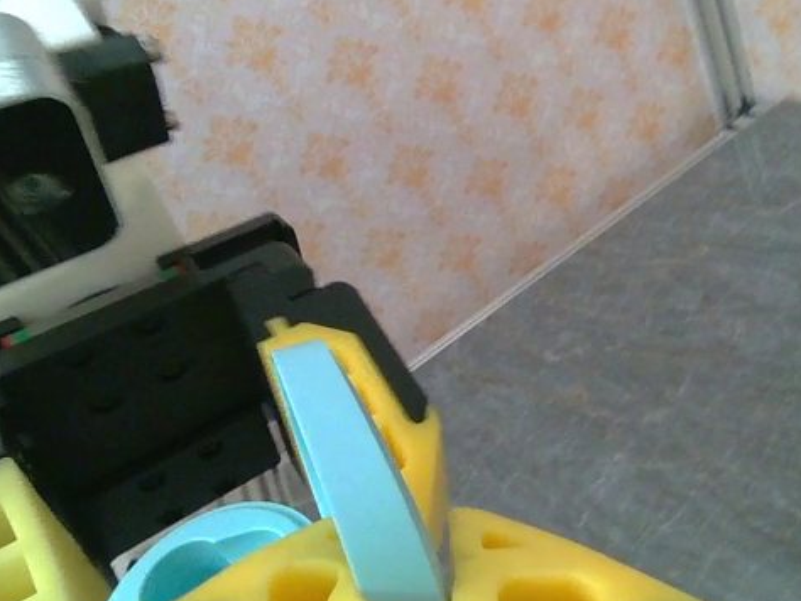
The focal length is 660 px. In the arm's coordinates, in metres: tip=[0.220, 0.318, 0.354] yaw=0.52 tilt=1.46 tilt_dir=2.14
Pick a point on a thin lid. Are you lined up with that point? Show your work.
Thin lid: at (354, 473)
Going straight down, the gripper lands at: (438, 538)
Gap right in the picture ≈ 0.000 m
Gap up in the picture ≈ -0.007 m (measured parallel to the ground, though from here the point appears above the landing spot)
Picture right, in the arm's axes = (cos(yaw), sin(yaw)) = (cos(0.52), sin(0.52)) = (0.868, 0.497)
Picture up, in the arm's axes = (-sin(yaw), cos(yaw)) = (-0.497, 0.868)
Move = gap right · picture right + gap up · picture up = 0.000 · (0.868, 0.497) + (-0.007) · (-0.497, 0.868) = (0.003, -0.006) m
New position = tip + move = (0.220, 0.318) + (0.003, -0.006) = (0.223, 0.312) m
Distance to move = √(0.003² + (-0.006)²) = 0.007 m
Lined up (within 0.02 m)? 0.007 < 0.02, so yes
